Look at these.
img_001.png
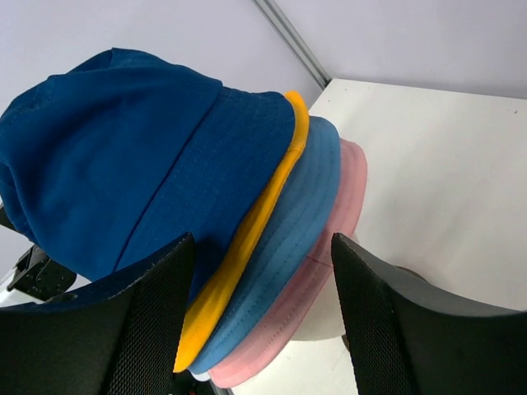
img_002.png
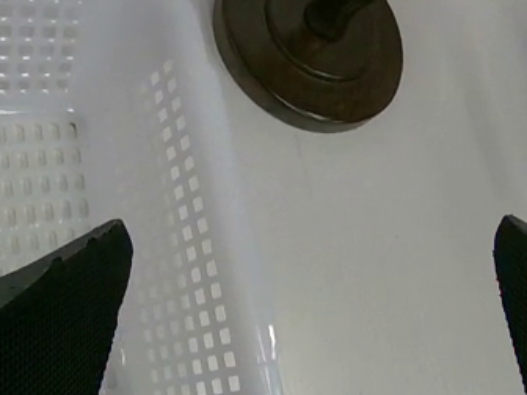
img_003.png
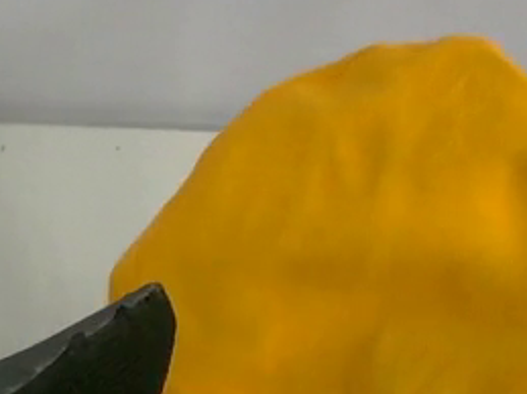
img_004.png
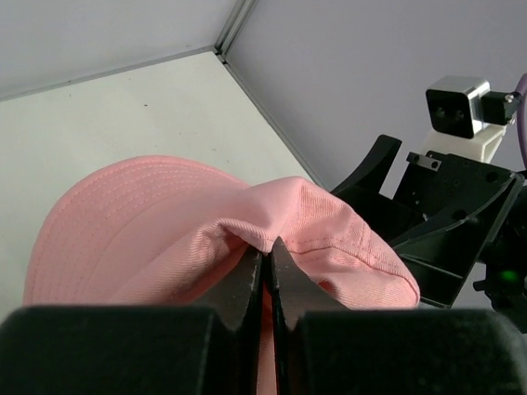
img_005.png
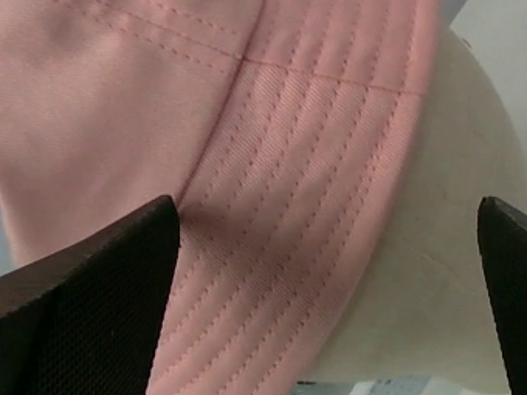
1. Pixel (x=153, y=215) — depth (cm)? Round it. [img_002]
32
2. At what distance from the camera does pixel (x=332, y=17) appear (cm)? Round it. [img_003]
76
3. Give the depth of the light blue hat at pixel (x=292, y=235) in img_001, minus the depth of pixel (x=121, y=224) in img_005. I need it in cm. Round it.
3
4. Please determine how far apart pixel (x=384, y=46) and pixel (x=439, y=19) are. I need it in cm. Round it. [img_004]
10
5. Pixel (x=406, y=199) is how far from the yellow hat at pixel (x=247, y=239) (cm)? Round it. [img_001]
48
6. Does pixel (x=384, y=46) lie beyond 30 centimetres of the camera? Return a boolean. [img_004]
true
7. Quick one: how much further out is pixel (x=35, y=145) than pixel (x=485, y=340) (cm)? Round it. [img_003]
55
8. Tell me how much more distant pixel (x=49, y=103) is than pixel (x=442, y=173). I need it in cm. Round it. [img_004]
35
